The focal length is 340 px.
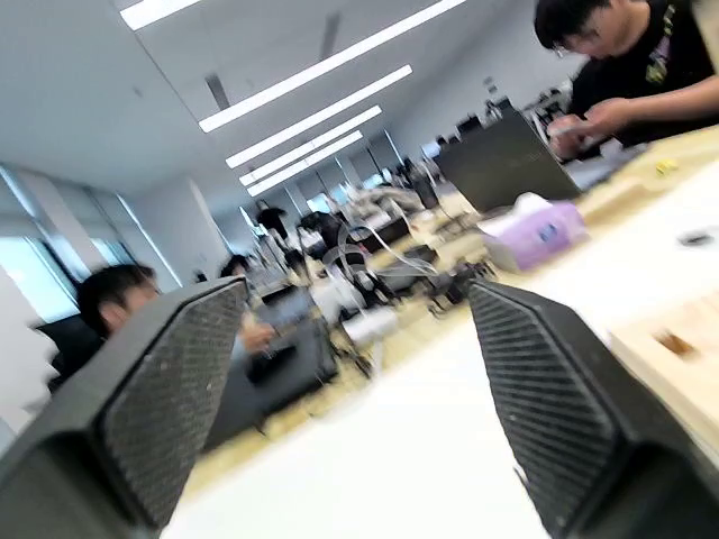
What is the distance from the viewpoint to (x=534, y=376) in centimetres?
6.7

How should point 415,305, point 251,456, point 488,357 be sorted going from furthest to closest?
1. point 415,305
2. point 251,456
3. point 488,357

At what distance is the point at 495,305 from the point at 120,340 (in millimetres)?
79

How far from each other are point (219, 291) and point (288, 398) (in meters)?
0.524

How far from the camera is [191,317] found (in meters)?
0.070

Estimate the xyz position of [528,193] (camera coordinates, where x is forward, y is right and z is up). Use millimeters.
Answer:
(811, 407, 201)

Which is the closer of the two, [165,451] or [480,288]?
[165,451]

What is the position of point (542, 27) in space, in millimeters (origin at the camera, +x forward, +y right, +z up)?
(929, 506, 687)

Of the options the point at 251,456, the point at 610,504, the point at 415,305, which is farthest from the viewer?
the point at 415,305

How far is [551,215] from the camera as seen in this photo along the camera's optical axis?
0.562 meters

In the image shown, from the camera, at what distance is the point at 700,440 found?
0.676 feet

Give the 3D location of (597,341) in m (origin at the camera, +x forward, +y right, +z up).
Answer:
(0.061, 0.043, -0.012)

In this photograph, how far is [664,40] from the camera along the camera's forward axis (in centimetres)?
87.3

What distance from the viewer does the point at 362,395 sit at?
48.1 centimetres

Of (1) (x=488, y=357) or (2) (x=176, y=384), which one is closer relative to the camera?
(2) (x=176, y=384)

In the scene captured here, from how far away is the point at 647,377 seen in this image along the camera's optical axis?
9.95 inches

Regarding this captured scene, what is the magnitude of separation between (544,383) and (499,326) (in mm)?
19

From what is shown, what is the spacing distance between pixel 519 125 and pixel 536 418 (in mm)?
763

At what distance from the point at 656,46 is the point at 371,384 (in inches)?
45.97

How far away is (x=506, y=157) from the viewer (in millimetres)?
779

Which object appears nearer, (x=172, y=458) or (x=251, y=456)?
(x=172, y=458)

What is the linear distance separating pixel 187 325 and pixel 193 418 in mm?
20

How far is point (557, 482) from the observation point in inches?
2.37
